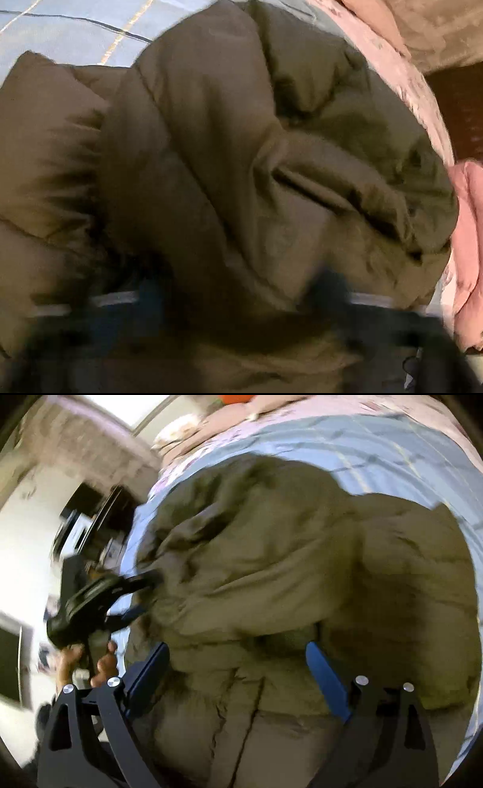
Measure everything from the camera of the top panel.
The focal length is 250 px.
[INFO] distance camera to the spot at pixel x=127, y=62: 19.4cm
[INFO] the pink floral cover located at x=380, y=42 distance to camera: 74.6cm
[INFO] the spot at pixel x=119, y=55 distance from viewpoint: 19.1cm
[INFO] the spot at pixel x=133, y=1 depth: 21.3cm
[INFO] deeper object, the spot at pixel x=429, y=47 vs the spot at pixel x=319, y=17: the spot at pixel x=429, y=47
